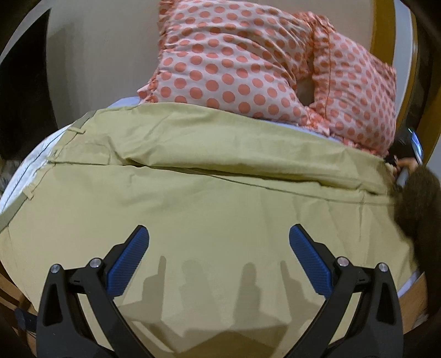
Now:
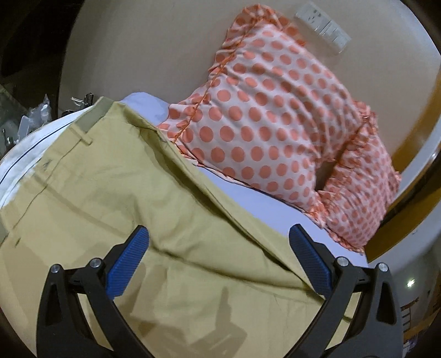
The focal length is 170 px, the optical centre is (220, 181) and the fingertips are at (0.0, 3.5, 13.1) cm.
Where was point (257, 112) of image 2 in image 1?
[198, 58]
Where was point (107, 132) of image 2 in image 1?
[95, 122]
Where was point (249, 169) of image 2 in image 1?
[215, 100]
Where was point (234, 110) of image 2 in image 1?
[179, 65]
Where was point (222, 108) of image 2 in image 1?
[170, 69]
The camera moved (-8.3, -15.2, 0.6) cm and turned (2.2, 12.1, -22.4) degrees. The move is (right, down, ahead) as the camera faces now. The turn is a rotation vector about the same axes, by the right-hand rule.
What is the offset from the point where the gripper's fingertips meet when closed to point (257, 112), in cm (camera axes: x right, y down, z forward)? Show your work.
Same point in image 1: (198, 58)
Lens distortion: too large to triangulate
Estimated depth ≈ 32.0 cm
Right of the camera ≈ 7.5 cm
Down from the camera ≈ -14.0 cm
From the fingertips = (right, down, depth) − fingertips = (7.5, -14.0, 32.0) − (0.0, 3.5, 13.1) = (7.5, -17.5, 18.9) cm
Between the fingers? no
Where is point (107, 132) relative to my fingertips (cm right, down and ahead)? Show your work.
Same point in image 1: (95, 122)
Lens distortion: too large to triangulate
Estimated depth ≈ 23.3 cm
Right of the camera ≈ -19.3 cm
Down from the camera ≈ -8.4 cm
From the fingertips = (right, down, depth) − fingertips = (-19.3, -8.4, 23.3) − (0.0, 3.5, 13.1) = (-19.3, -11.9, 10.2) cm
Between the fingers? no
